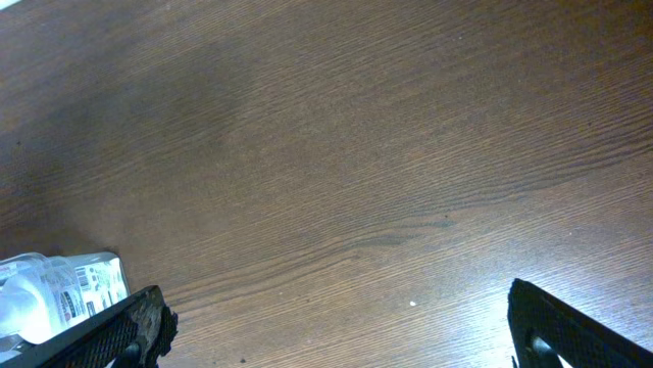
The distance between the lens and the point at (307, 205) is 34.0 centimeters.
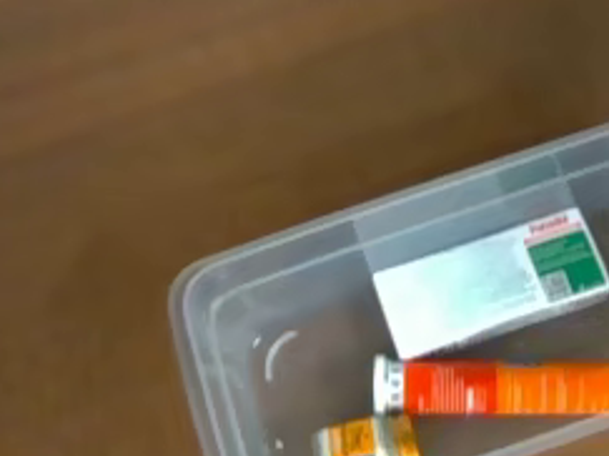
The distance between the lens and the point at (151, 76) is 55.6 centimeters.
